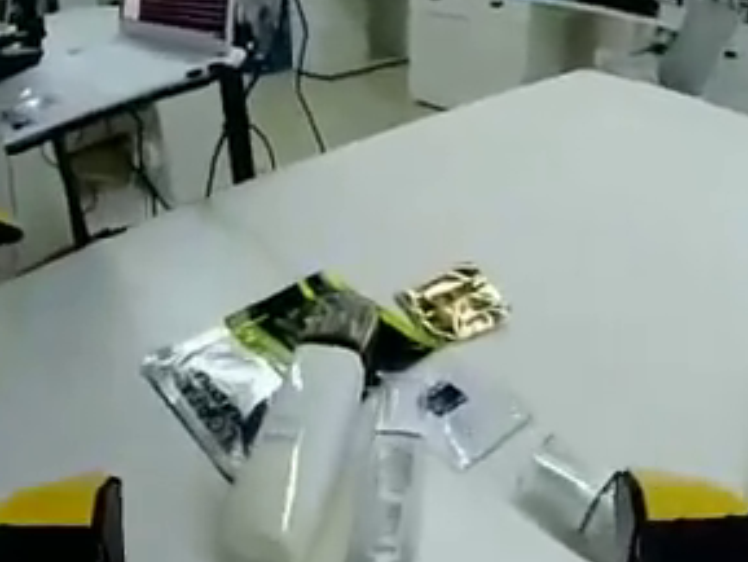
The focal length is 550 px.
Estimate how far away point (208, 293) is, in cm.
41.3
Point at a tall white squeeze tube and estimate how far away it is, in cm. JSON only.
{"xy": [280, 495], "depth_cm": 21.7}
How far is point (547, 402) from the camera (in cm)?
30.7
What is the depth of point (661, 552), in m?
0.072
